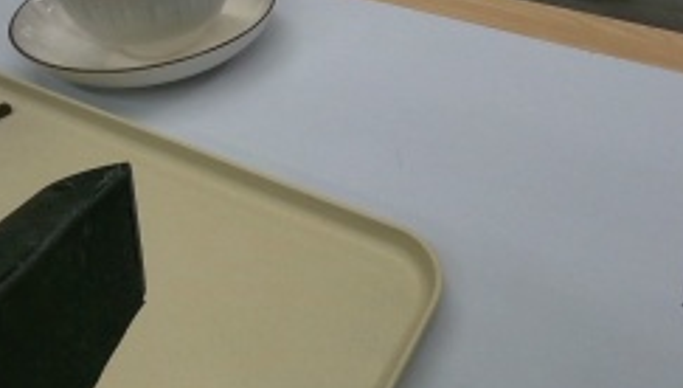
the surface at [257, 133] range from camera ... 0.357 m
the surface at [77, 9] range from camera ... 0.360 m
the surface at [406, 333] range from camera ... 0.253 m
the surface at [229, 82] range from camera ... 0.397 m
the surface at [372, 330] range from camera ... 0.257 m
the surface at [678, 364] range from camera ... 0.241 m
